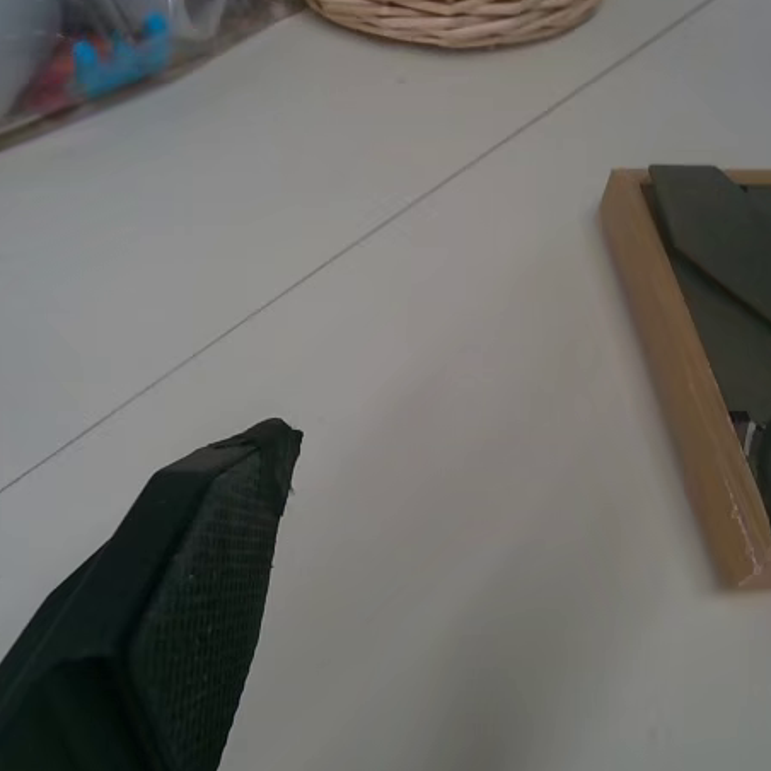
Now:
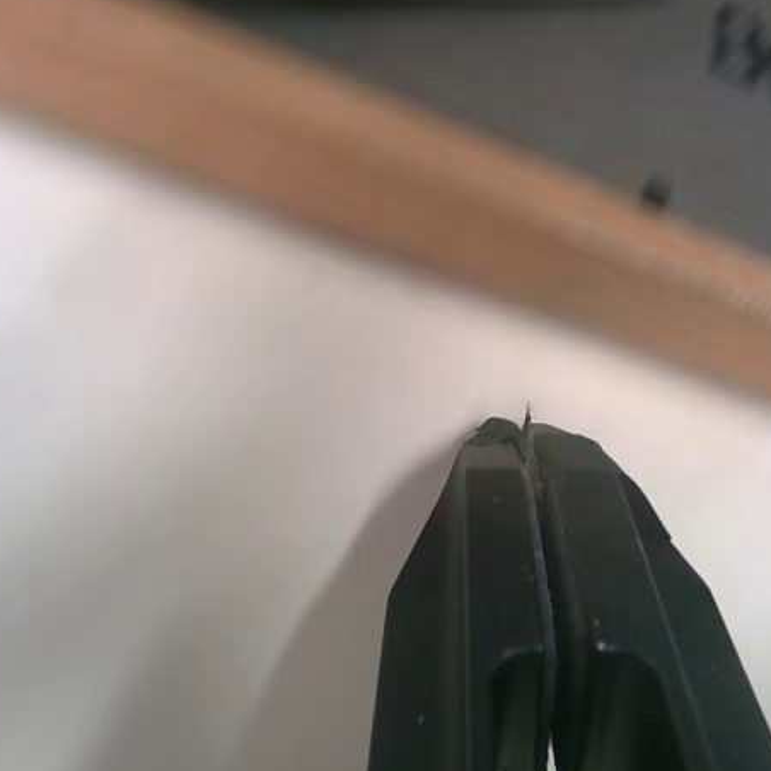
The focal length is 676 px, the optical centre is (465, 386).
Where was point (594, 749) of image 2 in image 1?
on the gripper
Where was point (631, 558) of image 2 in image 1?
on the gripper
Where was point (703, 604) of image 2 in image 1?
on the gripper
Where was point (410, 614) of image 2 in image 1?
on the gripper
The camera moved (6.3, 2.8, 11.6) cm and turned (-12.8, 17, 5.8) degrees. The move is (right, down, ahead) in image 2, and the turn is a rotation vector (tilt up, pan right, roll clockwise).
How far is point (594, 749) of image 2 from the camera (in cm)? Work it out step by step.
In image 1: it moves with the camera, so can't triangulate
Estimated depth ≈ 6.0 cm
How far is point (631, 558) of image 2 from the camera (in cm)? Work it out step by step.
In image 1: it moves with the camera, so can't triangulate
Estimated depth ≈ 6.5 cm
